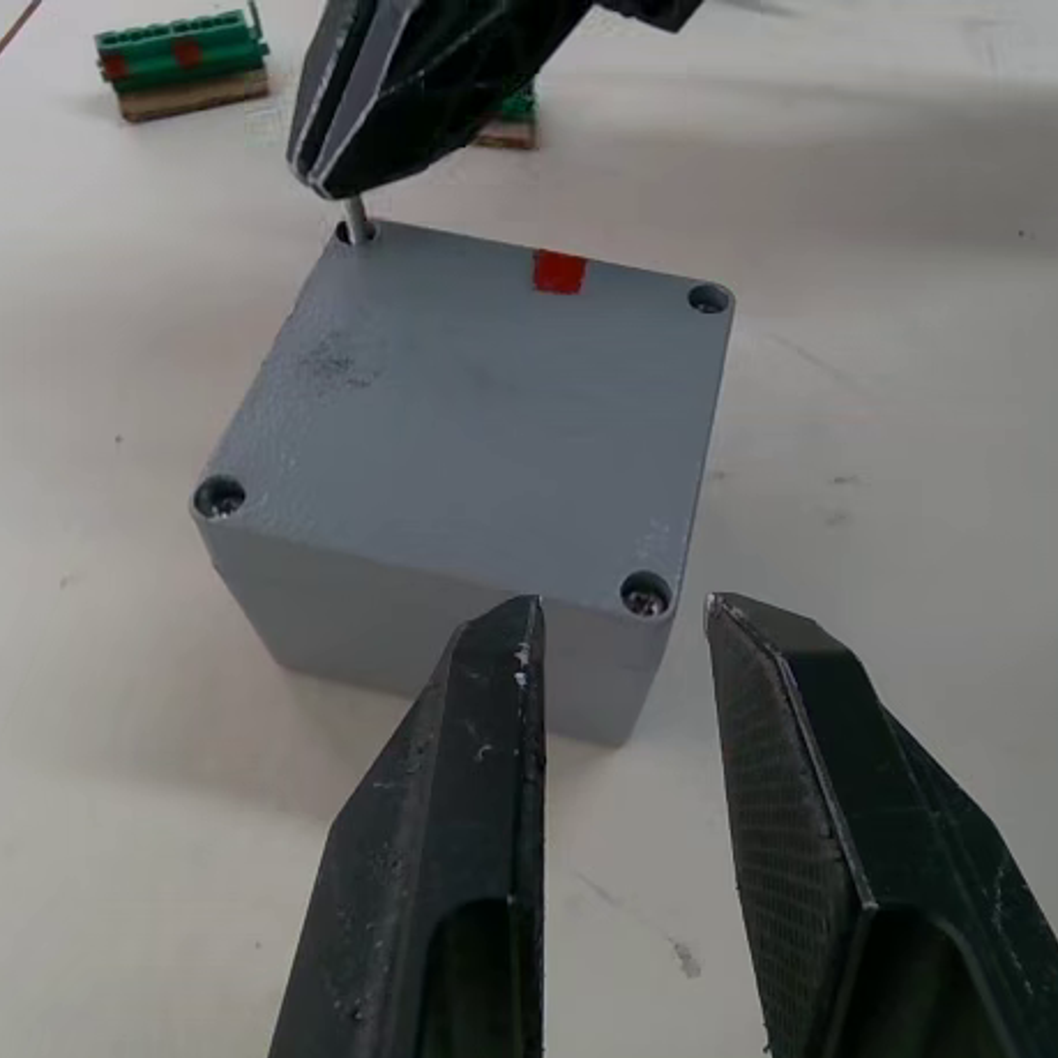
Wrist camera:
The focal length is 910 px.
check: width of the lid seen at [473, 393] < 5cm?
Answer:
No
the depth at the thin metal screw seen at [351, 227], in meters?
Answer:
Roughly 0.164m
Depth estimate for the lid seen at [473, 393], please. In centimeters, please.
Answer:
Roughly 14.8cm
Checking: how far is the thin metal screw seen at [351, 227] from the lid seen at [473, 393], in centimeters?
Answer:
Roughly 4.4cm
